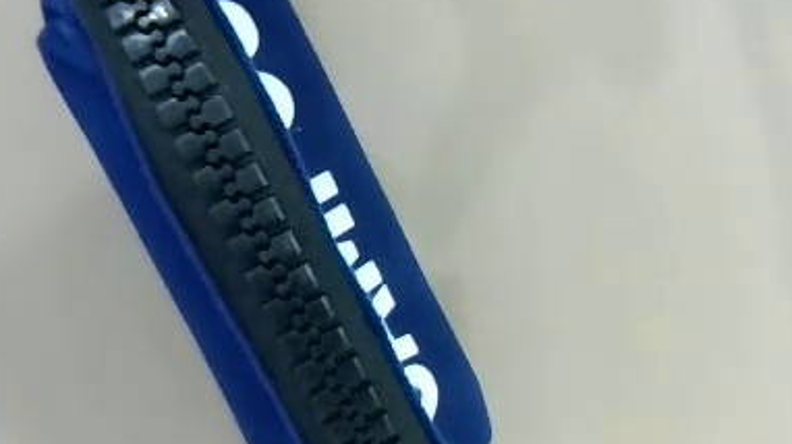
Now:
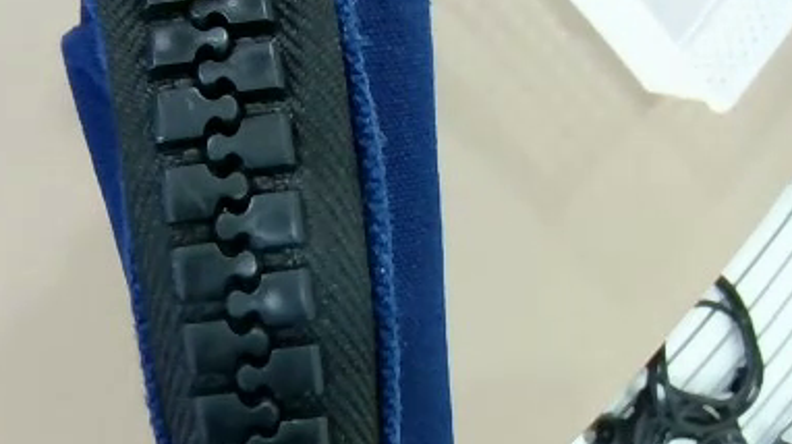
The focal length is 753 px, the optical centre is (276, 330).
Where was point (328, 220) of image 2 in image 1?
moved
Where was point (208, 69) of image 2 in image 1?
moved
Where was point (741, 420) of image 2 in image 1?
out of view
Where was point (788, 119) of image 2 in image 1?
out of view
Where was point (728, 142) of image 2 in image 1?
out of view
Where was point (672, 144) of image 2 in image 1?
out of view
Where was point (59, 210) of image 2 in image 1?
hidden
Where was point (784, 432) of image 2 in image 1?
out of view
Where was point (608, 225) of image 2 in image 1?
out of view
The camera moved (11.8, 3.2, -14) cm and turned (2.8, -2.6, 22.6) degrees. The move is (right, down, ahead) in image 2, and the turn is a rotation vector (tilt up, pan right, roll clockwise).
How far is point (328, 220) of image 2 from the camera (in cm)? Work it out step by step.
Match in image 1: it moved, so can't triangulate
Depth ≈ 7.6 cm
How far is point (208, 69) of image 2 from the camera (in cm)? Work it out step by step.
Match in image 1: it moved, so can't triangulate
Depth ≈ 7.2 cm
